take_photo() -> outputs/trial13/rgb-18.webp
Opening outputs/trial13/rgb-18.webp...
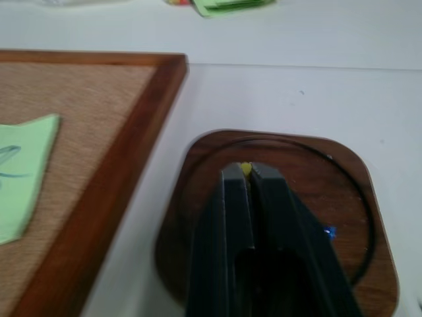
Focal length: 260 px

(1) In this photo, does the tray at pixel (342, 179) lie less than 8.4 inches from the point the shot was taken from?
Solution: Yes.
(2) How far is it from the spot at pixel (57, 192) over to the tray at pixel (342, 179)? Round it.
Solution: ~6 inches.
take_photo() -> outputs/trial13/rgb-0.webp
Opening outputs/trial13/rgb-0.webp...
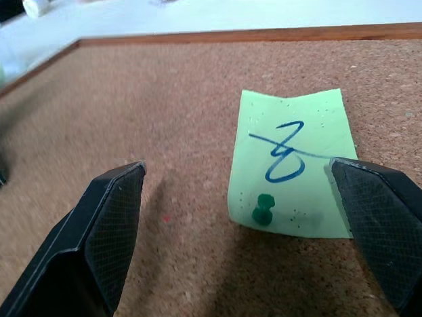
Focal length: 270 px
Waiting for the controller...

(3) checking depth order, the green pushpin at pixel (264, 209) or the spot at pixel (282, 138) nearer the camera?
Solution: The green pushpin at pixel (264, 209).
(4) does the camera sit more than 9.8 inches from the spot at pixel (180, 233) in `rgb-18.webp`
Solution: No.
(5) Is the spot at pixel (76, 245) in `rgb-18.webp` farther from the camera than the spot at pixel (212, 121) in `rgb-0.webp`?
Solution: No.
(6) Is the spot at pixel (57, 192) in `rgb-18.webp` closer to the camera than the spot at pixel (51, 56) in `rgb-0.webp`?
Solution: Yes.
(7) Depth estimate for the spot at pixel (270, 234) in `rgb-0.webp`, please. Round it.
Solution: ~4 inches.
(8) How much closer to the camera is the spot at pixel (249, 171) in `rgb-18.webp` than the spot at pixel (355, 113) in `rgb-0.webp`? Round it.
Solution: 2 inches.
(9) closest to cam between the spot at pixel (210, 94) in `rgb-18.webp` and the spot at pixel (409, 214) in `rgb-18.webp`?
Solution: The spot at pixel (409, 214) in `rgb-18.webp`.
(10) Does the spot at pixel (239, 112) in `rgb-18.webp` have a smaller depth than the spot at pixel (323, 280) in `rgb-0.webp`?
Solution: No.
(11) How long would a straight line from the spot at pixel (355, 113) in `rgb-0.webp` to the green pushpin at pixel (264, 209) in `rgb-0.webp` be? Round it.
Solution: ~3 inches.
